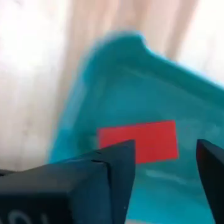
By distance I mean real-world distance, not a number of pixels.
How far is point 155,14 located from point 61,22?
0.076 m

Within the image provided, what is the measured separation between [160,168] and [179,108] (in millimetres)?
59

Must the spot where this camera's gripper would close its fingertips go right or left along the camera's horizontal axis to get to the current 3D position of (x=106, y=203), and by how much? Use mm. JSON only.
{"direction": "left", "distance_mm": 31}

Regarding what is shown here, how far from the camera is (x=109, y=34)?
0.547ft

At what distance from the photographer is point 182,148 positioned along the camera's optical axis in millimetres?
186

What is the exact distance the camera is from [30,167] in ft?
0.575

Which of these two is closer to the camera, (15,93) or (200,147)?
(200,147)

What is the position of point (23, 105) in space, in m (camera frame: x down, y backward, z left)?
(-0.005, -0.168, 0.066)

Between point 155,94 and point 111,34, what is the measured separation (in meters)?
0.063

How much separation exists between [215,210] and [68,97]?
13.3 centimetres

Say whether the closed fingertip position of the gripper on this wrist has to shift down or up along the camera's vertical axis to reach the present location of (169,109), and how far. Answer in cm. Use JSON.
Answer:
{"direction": "up", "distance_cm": 2.3}

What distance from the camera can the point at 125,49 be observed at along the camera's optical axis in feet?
0.528

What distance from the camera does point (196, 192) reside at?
190 millimetres

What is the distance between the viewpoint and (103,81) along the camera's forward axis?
0.565ft

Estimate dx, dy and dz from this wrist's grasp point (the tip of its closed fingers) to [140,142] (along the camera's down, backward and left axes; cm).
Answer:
(0.4, -5.5, 0.6)

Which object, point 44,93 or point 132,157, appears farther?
point 44,93

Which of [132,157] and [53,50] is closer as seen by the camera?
[132,157]

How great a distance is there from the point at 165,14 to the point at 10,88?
0.138 metres

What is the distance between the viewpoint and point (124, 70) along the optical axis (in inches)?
6.79

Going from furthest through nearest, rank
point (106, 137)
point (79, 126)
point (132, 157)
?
point (79, 126)
point (106, 137)
point (132, 157)

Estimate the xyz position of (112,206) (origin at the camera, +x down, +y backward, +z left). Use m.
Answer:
(0.029, -0.062, 0.000)

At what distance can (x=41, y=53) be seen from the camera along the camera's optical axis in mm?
163

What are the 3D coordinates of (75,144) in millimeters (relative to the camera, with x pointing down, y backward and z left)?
(27, -177, 30)

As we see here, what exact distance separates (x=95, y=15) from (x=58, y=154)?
0.114 meters

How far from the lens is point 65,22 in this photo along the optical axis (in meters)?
0.162

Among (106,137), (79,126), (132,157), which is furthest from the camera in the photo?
(79,126)

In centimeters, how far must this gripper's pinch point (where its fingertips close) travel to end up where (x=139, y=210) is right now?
8.1
